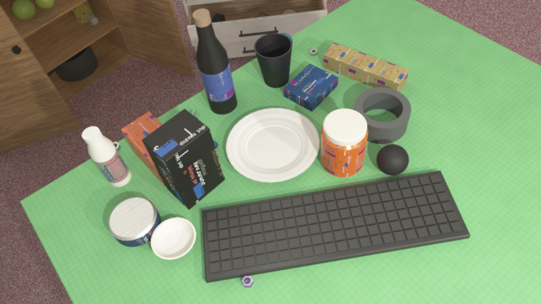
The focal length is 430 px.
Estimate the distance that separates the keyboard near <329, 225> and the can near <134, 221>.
~13.1 inches.

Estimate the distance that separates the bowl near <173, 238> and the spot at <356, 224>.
~12.4 inches.

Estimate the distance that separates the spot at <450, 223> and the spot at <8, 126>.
~65.4 inches.

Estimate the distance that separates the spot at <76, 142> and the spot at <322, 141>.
~53.5 inches.

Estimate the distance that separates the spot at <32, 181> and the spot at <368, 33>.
~54.5 inches.

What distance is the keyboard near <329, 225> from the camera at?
~28.7 inches.

